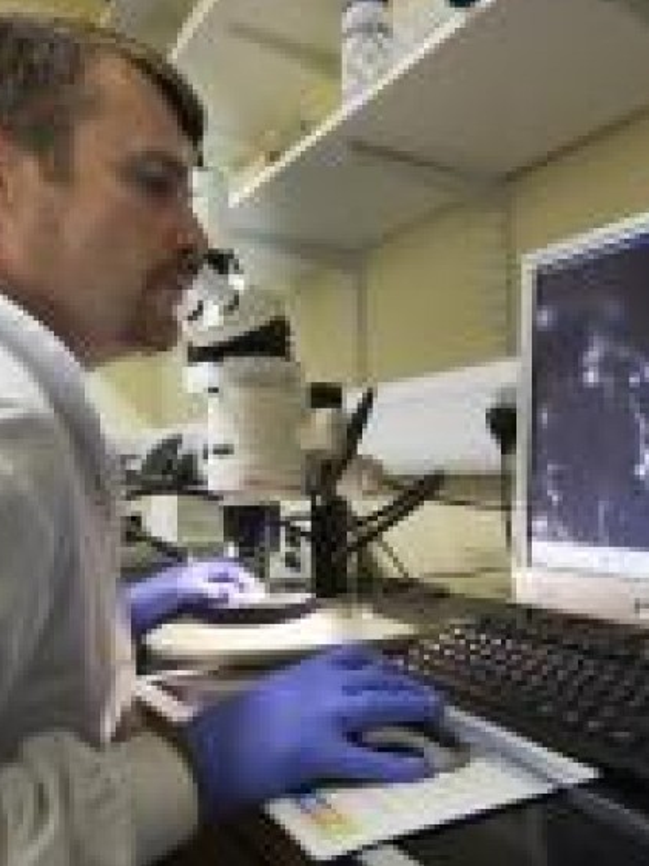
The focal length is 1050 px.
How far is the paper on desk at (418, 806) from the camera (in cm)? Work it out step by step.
Endpoints: (265, 810), (594, 771)
Real size ≈ 19.6 cm
Size in pixels = √((594 − 265)² + (810 − 771)²) = 331 px
Distance = focal length × real size / size in pixels = 1050 × 19.6 / 331 = 62.2 cm
